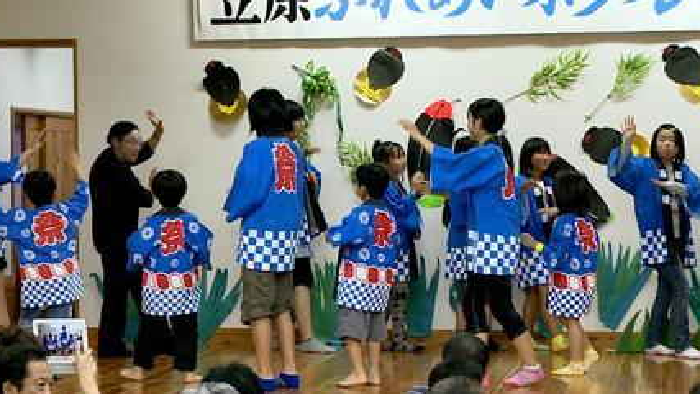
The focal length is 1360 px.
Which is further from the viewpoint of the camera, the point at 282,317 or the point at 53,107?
the point at 53,107

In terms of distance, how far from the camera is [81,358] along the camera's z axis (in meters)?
4.18

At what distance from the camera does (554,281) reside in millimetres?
7175

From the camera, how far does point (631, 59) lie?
26.9 ft

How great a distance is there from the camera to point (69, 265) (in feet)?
23.3

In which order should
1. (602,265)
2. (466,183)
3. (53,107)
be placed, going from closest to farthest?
(466,183) < (602,265) < (53,107)

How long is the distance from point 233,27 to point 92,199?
1.44 meters

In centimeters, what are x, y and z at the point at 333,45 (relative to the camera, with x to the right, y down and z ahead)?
(-10, -96, 861)

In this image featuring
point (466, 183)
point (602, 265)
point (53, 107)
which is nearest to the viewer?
point (466, 183)

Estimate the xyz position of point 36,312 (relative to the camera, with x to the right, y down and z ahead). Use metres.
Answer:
(-1.60, 0.59, 7.04)

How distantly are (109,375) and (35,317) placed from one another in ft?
1.69

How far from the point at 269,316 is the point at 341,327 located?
0.38 meters

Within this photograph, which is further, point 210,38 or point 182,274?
point 210,38

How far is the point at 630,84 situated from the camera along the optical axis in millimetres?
8227

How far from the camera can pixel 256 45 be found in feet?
28.6

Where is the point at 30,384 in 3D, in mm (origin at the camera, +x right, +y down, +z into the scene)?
(-882, 518, 3802)

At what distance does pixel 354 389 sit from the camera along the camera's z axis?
6.45 meters

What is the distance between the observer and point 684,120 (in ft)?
26.8

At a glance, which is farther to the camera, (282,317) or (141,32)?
(141,32)

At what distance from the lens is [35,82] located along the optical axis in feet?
34.9

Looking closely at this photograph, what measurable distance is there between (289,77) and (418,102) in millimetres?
851

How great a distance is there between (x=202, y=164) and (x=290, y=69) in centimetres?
84

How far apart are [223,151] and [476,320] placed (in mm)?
2768
